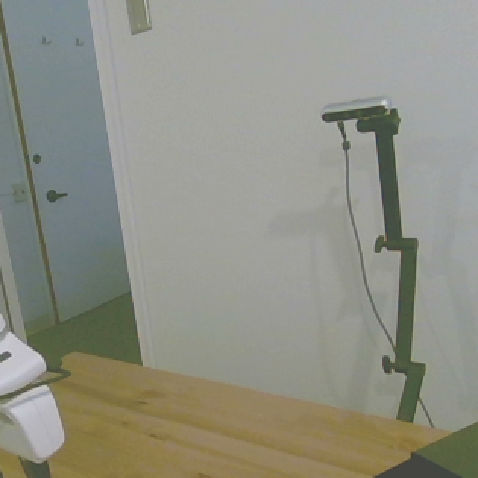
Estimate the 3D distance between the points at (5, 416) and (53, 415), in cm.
5.3
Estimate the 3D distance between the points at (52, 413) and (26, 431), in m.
0.032
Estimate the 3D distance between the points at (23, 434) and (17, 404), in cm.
3.8
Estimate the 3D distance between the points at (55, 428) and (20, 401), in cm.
4.9
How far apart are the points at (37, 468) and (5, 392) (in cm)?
12.0
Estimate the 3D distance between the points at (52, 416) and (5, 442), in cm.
6.9
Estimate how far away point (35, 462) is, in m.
0.640
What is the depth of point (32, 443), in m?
0.590
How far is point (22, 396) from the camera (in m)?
0.588
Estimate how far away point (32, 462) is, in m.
0.636
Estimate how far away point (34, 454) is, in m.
0.600
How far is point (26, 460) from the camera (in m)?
0.632
